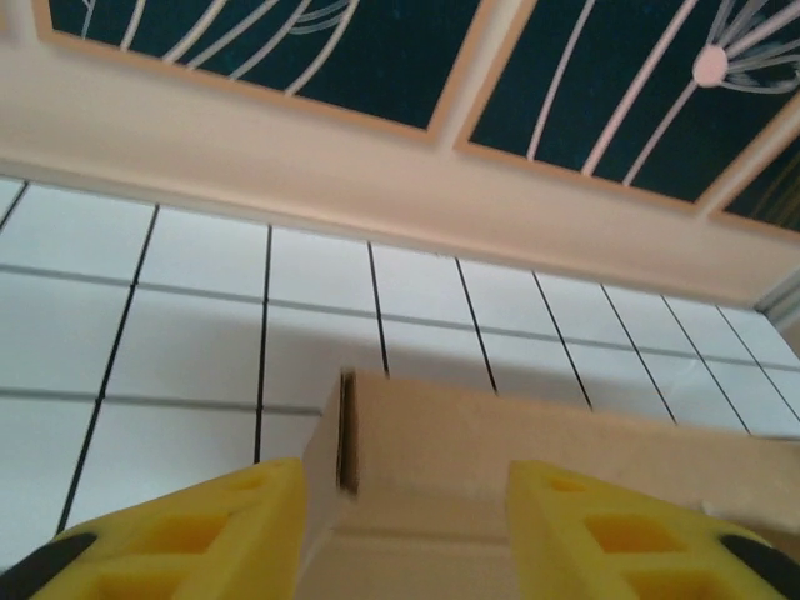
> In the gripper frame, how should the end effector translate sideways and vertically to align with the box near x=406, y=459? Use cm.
0.1 to the right, then 5.4 down
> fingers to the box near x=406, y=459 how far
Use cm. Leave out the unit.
8.3
